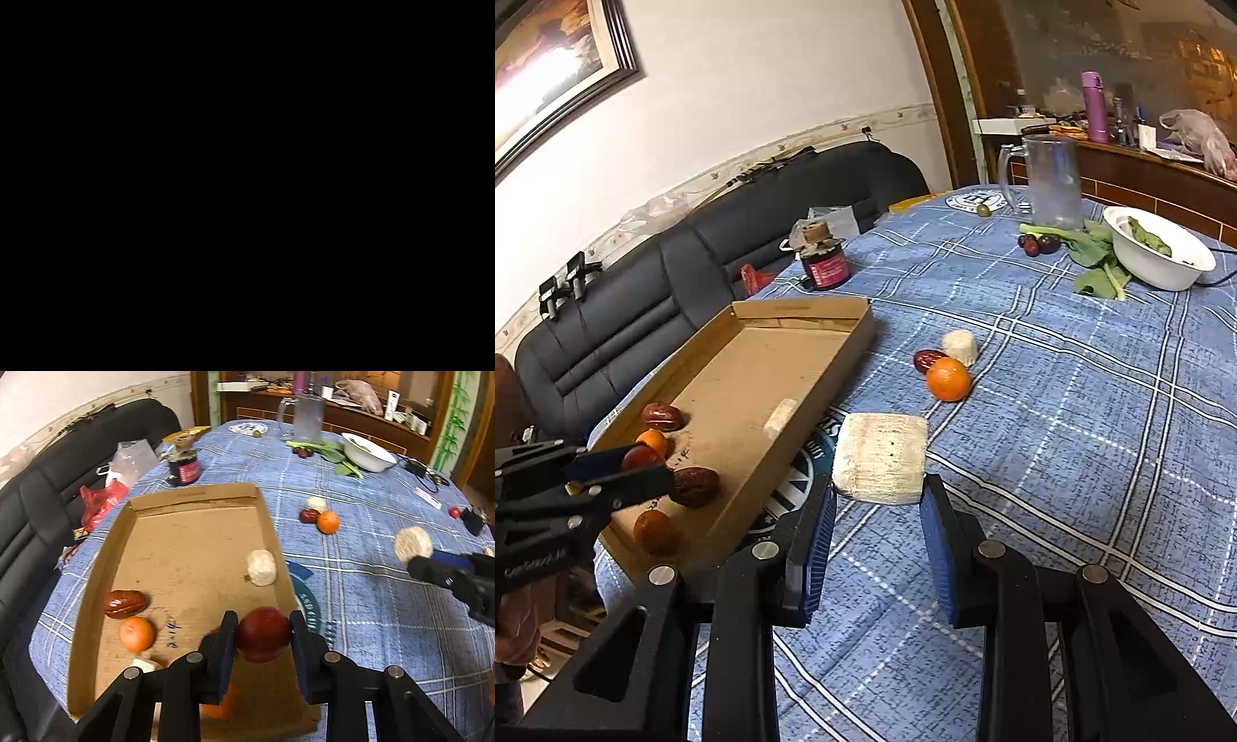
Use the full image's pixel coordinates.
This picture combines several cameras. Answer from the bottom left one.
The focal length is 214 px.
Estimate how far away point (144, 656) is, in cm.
16.2
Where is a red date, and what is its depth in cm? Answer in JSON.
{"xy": [124, 604], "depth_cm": 17.3}
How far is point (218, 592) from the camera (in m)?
0.217
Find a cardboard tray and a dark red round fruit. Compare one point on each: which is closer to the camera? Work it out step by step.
Cardboard tray: at (190, 529), depth ~ 28.0 cm
Dark red round fruit: at (263, 634), depth ~ 10.2 cm
Comparison: 10.2 < 28.0
Closer to the camera: dark red round fruit
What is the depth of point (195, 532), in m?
0.276
